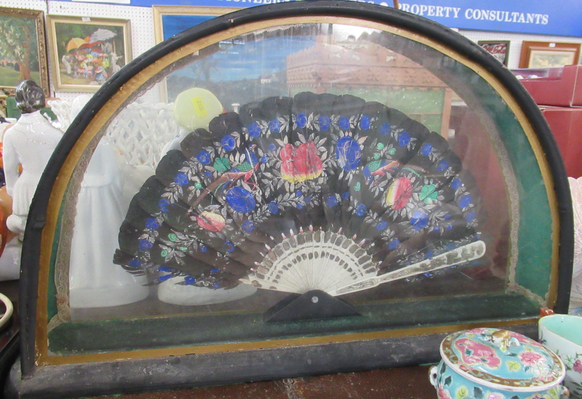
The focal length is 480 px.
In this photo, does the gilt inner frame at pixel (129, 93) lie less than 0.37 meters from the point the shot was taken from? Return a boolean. false
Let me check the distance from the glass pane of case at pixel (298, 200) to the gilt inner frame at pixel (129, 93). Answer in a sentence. The estimated distance from the gilt inner frame at pixel (129, 93) to the glass pane of case at pixel (298, 200) is 0.232 meters.
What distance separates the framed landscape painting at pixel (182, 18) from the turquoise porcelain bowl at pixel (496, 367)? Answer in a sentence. Going straight from the framed landscape painting at pixel (182, 18) to the turquoise porcelain bowl at pixel (496, 367) covers 0.991 meters.
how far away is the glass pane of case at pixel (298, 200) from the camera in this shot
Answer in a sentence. Looking through the camera, the glass pane of case at pixel (298, 200) is about 0.602 meters away.
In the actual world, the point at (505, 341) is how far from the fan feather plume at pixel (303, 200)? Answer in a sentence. Measured in 3D, the distance from the point at (505, 341) to the fan feather plume at pixel (303, 200) is 0.272 meters.
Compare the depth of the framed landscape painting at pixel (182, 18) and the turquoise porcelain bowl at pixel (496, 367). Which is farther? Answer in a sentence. Depth comparison of the framed landscape painting at pixel (182, 18) and the turquoise porcelain bowl at pixel (496, 367): the farther is the framed landscape painting.
